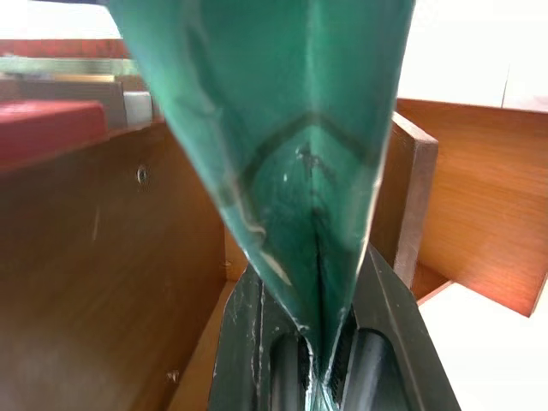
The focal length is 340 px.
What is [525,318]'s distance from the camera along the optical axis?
332 millimetres

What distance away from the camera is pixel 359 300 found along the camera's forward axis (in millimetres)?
67

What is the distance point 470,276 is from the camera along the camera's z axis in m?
0.35

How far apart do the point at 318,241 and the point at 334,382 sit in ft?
0.10

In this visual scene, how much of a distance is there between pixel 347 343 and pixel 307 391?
1.4 cm

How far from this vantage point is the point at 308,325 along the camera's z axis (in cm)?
6.6

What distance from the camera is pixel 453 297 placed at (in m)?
0.36

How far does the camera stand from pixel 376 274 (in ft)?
0.24

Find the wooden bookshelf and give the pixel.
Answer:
[104, 283]

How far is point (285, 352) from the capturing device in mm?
61

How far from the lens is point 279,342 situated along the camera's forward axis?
0.06 meters

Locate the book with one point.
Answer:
[282, 129]

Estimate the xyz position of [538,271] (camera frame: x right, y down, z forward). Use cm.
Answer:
(23.6, 5.8, 29.8)

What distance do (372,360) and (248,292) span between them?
27 mm

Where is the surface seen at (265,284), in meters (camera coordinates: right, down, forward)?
(-0.002, 0.015, 0.065)

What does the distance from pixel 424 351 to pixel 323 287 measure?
0.068ft
